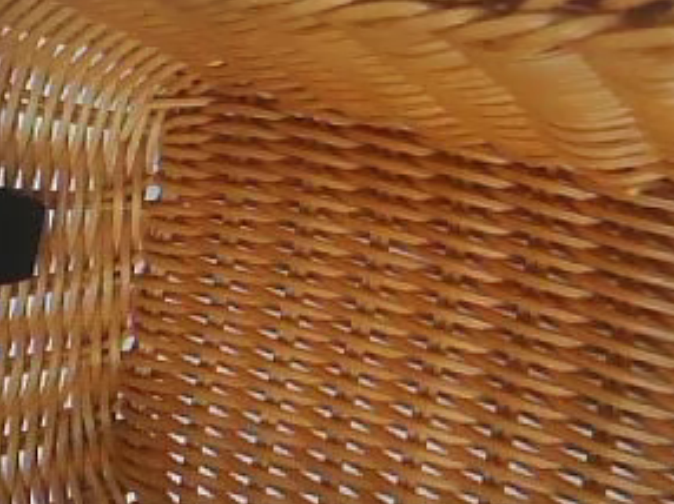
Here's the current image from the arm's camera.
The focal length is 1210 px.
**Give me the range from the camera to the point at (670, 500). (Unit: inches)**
Roughly 12.1 in from the viewpoint.

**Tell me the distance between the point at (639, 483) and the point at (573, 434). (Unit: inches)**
That's roughly 0.8 in.

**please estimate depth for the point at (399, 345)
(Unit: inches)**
The depth is 13.9 in.

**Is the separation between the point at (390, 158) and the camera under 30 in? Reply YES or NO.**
YES

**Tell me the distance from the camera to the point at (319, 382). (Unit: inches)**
14.6 in.

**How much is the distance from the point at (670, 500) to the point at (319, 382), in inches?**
Estimated: 4.3 in.

